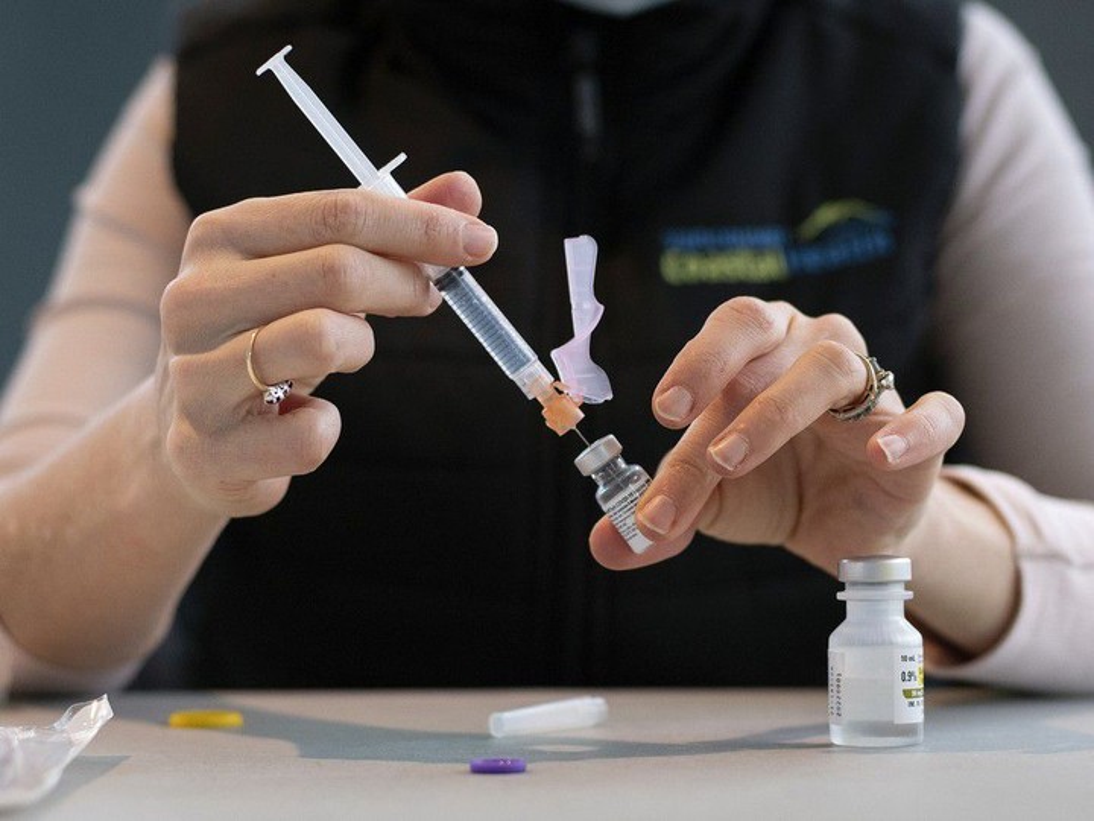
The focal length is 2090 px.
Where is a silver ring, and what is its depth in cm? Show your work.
Position in the image: (266, 389)
Endpoints: (248, 341), (280, 403)
Span in the image = √((280 - 248)² + (403 - 341)²) = 70 px
Actual span ≈ 2.0 cm
Depth = focal length · actual span / span in the image = 2090 · 2.0 / 70 = 59.7 cm
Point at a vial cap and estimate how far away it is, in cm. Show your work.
Position in the image: (875, 569)
Endpoints: (839, 570), (910, 567)
Span in the image = √((910 - 839)² + (570 - 567)²) = 71 px
Actual span ≈ 1.9 cm
Depth = focal length · actual span / span in the image = 2090 · 1.9 / 71 = 55.9 cm
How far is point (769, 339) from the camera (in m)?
0.602
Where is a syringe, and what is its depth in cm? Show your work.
Position in the image: (439, 277)
Endpoints: (272, 58), (582, 438)
Span in the image = √((582 - 272)² + (438 - 58)²) = 490 px
Actual span ≈ 13.9 cm
Depth = focal length · actual span / span in the image = 2090 · 13.9 / 490 = 59.3 cm
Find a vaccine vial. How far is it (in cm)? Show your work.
Position in the image: (875, 659)
Endpoints: (874, 557), (875, 745)
Span in the image = √((875 - 874)² + (745 - 557)²) = 188 px
Actual span ≈ 5.1 cm
Depth = focal length · actual span / span in the image = 2090 · 5.1 / 188 = 56.7 cm
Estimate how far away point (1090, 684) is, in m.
0.705
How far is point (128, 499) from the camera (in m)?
0.671
